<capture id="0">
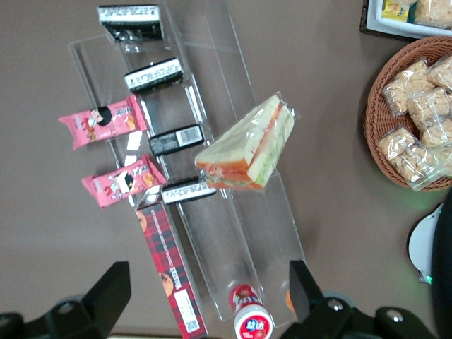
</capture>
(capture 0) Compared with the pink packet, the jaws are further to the right in the image.
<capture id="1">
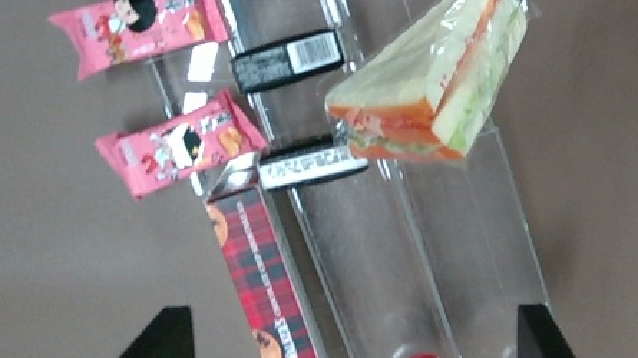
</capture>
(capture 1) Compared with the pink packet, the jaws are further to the right in the image.
